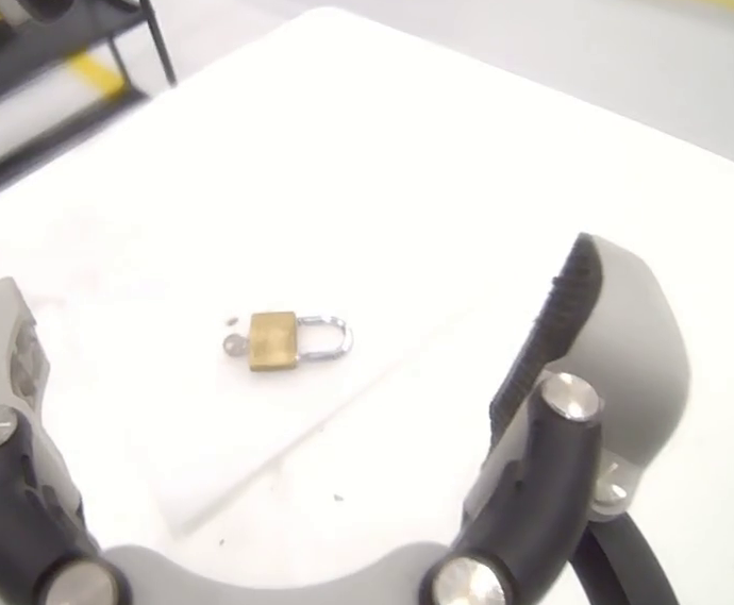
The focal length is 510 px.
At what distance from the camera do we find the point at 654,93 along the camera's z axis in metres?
1.484

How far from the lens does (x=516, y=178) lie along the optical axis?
476mm

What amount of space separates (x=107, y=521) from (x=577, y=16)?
197.0 cm

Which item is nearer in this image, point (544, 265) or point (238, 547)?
point (238, 547)

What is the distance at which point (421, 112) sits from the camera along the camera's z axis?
533 millimetres

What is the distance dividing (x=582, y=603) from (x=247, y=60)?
2.023 feet

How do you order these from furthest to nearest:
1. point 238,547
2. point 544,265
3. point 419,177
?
point 419,177
point 544,265
point 238,547

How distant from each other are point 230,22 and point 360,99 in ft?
5.557

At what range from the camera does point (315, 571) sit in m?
0.307

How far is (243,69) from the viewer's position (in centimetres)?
59.3

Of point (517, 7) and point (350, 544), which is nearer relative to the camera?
point (350, 544)

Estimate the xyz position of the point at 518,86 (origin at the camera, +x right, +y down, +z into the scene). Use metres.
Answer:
(0.159, -0.228, 0.547)

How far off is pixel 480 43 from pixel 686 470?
166.7 centimetres

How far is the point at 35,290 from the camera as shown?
41.6 centimetres

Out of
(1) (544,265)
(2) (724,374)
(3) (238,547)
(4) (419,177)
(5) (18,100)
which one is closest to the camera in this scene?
(3) (238,547)

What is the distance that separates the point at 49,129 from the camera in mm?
1487

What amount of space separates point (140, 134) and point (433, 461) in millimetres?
452

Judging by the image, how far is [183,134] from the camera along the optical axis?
52.7 cm

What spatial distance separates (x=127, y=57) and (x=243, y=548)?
195.1 centimetres

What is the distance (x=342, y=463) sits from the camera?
1.115 feet

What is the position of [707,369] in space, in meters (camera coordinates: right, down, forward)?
(0.227, 0.044, 0.375)

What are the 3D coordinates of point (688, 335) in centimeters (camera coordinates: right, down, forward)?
(22.3, 2.3, 38.8)
